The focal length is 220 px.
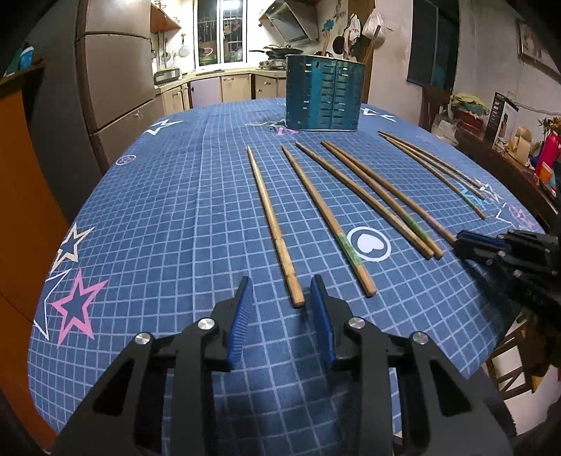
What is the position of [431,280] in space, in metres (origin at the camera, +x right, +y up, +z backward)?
(0.112, -0.037, -0.131)

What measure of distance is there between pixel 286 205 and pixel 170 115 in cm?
61.4

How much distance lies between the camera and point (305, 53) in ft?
5.759

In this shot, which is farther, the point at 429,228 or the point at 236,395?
the point at 429,228

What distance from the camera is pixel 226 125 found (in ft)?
1.248

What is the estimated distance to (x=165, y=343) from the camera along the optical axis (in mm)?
67

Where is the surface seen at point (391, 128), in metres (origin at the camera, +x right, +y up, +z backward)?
(0.261, 0.249, -0.423)

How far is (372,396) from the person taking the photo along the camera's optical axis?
0.043 metres

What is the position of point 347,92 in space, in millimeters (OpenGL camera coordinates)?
(116, 247, -309)

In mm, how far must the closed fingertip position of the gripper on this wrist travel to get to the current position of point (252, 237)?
50

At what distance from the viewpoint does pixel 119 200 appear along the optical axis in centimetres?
20.3

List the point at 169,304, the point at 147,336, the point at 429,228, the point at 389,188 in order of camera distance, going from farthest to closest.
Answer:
the point at 389,188
the point at 429,228
the point at 169,304
the point at 147,336

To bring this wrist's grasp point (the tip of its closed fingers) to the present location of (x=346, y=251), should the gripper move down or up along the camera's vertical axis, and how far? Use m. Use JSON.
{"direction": "up", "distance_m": 0.021}

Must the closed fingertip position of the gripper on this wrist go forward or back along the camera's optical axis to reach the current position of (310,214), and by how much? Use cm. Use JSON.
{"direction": "forward", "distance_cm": 5.3}

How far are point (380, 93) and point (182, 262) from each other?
64.38 inches

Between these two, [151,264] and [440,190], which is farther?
[440,190]

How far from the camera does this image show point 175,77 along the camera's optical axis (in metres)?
2.030

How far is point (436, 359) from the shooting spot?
0.050 meters

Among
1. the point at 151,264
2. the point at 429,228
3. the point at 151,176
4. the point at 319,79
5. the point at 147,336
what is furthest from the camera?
the point at 319,79

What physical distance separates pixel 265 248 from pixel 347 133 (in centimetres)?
30.7

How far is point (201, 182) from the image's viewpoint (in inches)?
8.71

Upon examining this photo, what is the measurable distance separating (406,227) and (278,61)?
6.985 ft

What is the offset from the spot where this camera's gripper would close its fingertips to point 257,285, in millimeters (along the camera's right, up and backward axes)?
(-16, 1, -2)

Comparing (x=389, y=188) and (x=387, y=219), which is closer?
(x=387, y=219)

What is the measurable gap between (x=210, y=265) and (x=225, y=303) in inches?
2.26

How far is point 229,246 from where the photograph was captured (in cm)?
15.6

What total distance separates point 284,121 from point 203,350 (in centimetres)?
42.1
